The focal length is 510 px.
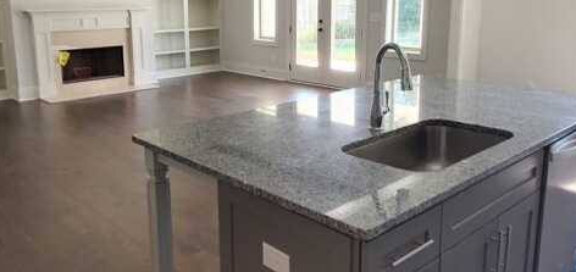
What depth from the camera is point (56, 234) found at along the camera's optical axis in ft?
9.65

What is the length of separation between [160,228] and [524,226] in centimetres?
138

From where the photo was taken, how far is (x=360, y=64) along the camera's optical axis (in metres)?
7.10

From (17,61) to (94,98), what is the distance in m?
1.03

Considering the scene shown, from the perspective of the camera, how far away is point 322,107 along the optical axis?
2.43 m

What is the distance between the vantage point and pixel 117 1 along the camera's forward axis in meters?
6.99

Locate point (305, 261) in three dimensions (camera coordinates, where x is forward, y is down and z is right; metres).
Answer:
(1.40, 0.33, 0.04)

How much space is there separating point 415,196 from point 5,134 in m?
4.74

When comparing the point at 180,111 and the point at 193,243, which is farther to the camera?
the point at 180,111

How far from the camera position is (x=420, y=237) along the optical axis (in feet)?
4.66

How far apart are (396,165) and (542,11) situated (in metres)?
4.16

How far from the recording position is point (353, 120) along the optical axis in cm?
221

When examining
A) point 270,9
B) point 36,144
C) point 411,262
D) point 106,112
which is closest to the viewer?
point 411,262

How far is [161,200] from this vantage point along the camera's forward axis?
1.98m

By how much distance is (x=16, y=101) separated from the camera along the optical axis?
6390mm

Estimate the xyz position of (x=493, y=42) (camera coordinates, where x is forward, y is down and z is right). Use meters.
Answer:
(5.82, -1.07, 2.31)

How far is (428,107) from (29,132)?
4.16 metres

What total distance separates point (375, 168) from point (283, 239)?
0.38 meters

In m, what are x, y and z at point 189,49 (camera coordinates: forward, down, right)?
(8.65, -1.50, -1.70)

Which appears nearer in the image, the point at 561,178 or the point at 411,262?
the point at 411,262

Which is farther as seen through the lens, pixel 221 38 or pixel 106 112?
pixel 221 38

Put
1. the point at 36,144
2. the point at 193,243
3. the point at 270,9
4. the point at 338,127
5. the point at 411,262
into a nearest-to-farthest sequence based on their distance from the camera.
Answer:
the point at 411,262 < the point at 338,127 < the point at 193,243 < the point at 36,144 < the point at 270,9

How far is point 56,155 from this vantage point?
433cm
